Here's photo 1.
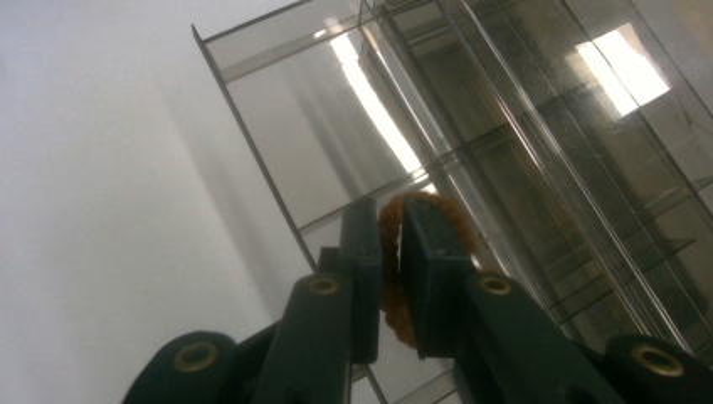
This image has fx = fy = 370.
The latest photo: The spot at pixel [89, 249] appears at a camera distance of 0.19 meters.
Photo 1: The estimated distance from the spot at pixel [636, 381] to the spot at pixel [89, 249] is 0.23 meters.
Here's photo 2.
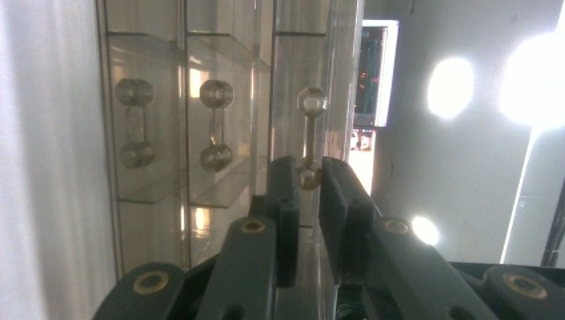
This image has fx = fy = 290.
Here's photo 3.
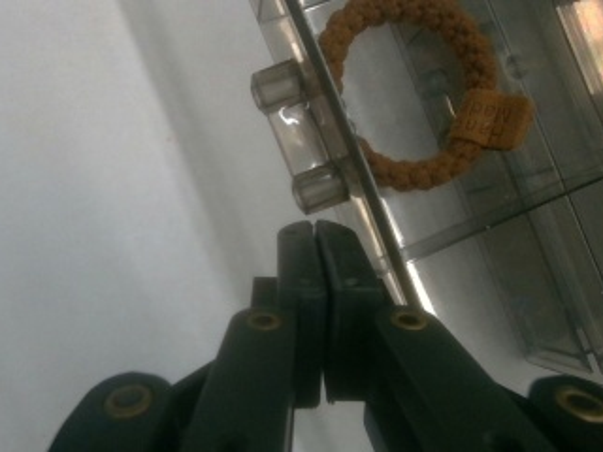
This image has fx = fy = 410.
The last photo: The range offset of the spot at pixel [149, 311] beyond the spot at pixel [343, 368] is 0.08 meters.
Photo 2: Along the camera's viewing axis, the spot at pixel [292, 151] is 0.10 meters out.
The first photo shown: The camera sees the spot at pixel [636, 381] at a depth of 0.05 meters.
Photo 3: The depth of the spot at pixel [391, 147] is 0.19 meters.
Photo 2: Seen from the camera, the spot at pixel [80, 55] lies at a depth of 0.11 meters.
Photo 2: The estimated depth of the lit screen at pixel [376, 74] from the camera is 1.70 meters.
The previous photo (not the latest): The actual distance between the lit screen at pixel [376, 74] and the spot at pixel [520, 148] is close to 1.46 meters.
